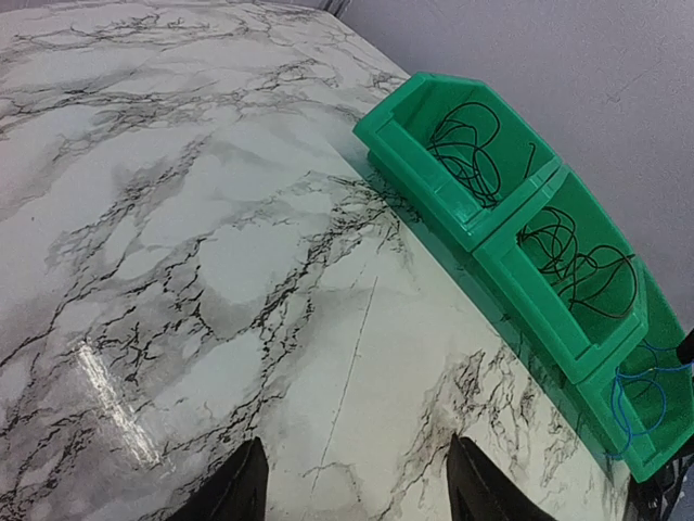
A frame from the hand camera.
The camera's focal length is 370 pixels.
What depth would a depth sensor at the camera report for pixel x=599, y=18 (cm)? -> Judging by eye, pixel x=599, y=18 is 32.6 cm from the camera.
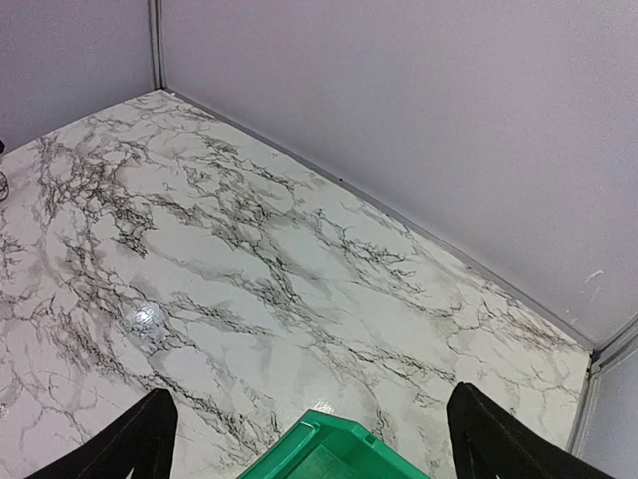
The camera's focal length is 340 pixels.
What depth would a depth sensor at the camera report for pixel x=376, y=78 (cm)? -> Judging by eye, pixel x=376, y=78 is 45.7 cm from the camera.
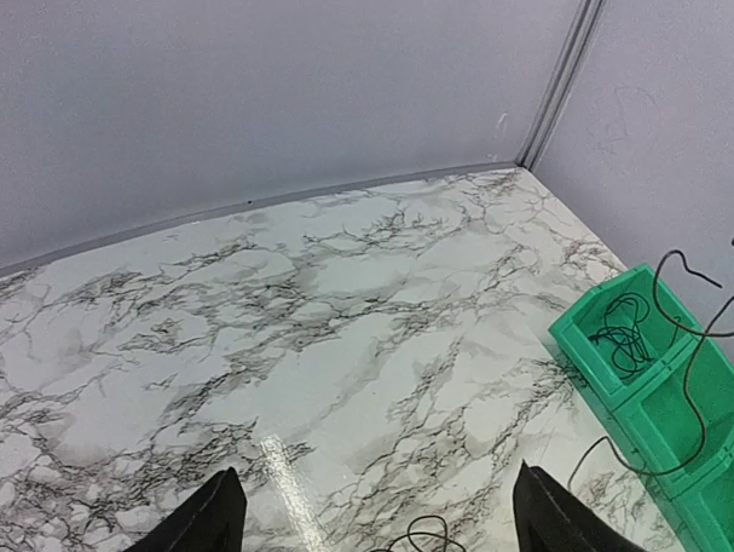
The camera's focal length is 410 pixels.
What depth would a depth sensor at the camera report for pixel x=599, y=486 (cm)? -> Judging by eye, pixel x=599, y=486 is 32.7 cm from the camera.
